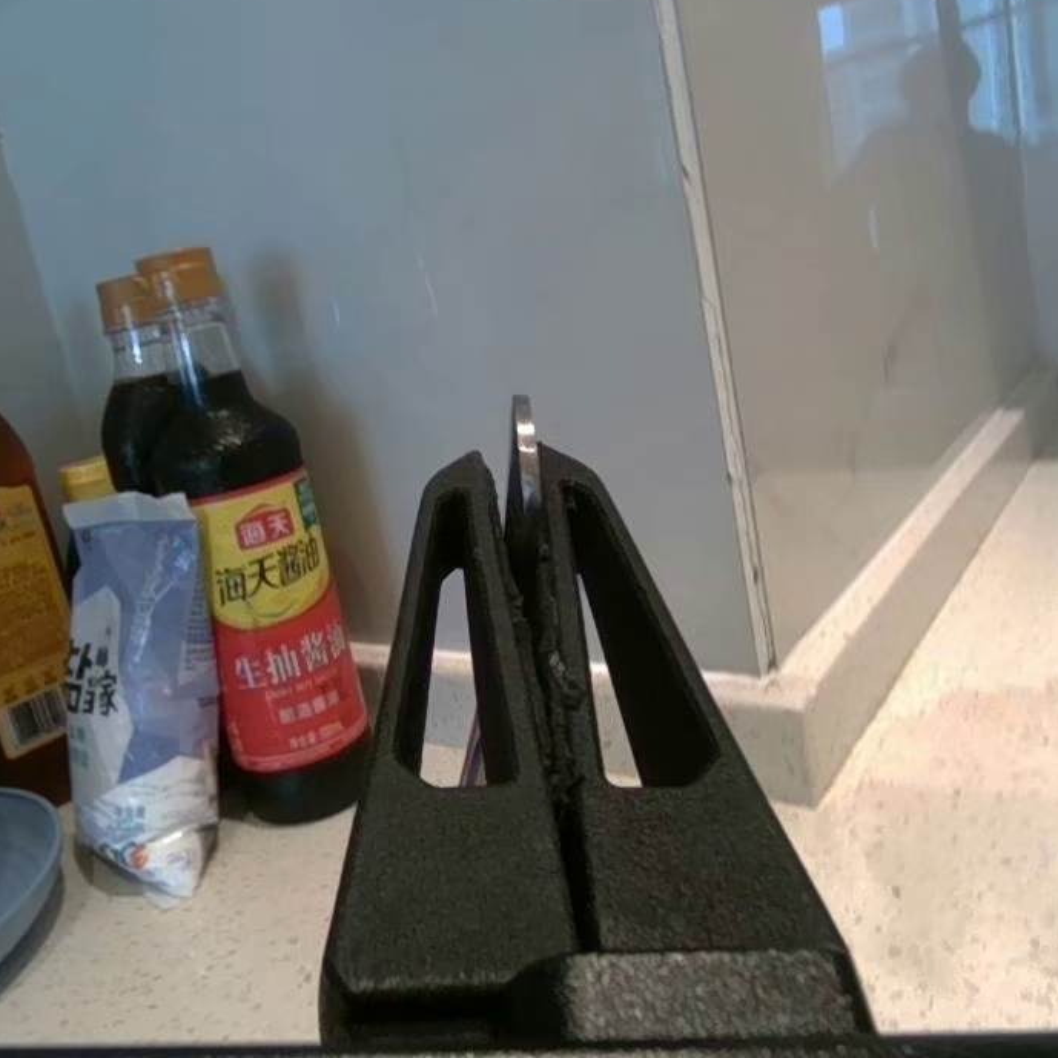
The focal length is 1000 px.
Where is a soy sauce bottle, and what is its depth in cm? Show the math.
Location: (229, 446)
Edge pixels: (169, 251), (323, 816)
Apparent size = sqrt((323 - 169)^2 + (816 - 251)^2) = 586 px
True size ≈ 25.0 cm
Distance from the camera = focal length * true size / apparent size = 1000 * 25.0 / 586 = 42.7 cm
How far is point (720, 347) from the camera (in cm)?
35.9
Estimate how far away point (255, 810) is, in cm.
45.0
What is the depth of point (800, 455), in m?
0.41
